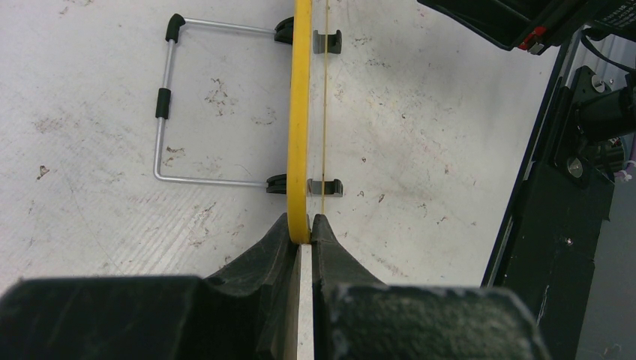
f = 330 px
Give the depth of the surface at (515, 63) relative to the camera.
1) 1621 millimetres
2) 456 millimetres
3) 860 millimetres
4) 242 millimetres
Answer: 2) 456 millimetres
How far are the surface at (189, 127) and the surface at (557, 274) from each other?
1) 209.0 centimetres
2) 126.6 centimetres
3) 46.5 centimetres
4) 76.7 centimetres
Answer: 3) 46.5 centimetres
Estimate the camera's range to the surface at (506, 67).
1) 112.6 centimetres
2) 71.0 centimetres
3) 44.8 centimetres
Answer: 3) 44.8 centimetres
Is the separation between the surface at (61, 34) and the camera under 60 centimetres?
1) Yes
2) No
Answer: 1) Yes
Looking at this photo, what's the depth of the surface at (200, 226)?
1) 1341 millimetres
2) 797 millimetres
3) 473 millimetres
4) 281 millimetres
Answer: 4) 281 millimetres
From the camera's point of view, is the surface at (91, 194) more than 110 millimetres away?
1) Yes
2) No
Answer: 1) Yes
